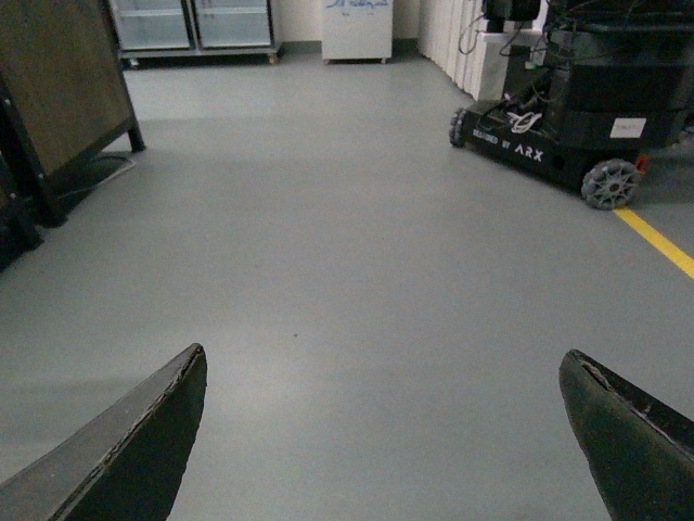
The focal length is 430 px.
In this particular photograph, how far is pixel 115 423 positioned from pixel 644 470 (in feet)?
0.300

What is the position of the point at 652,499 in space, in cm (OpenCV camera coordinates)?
(5.3, 4.0, 7.4)

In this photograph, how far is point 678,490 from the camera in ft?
0.225

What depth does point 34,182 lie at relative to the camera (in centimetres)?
127.1

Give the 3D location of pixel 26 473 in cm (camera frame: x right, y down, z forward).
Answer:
(-4.6, 3.0, 6.2)

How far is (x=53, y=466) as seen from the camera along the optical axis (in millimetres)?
64

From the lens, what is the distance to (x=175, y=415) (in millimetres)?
83

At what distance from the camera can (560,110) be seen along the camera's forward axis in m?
1.223

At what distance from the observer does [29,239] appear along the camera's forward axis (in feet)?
4.046

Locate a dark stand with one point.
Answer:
(60, 98)

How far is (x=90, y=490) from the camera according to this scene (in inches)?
2.42

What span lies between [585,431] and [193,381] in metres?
0.083

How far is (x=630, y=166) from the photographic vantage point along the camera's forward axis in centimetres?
121.6
